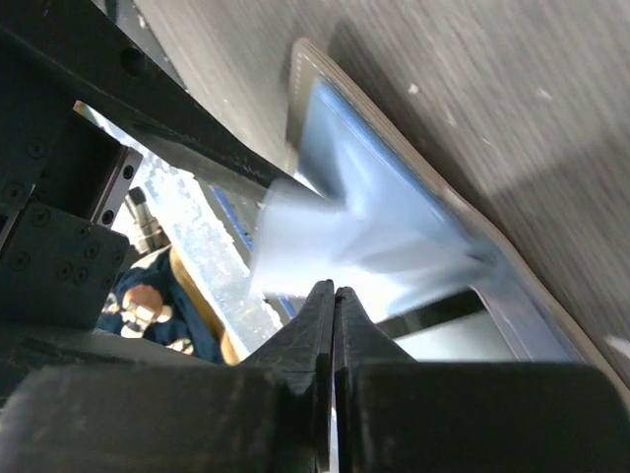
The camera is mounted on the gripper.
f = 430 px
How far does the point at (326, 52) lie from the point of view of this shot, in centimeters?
~13.4 centimeters.
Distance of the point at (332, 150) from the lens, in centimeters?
~13.8 centimeters.
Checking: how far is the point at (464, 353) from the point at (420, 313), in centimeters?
~1.9 centimeters.
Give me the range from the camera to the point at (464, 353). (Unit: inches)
~5.0 inches.
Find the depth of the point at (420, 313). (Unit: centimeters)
~14.1 centimeters.
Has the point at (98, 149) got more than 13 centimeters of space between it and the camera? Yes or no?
Yes.
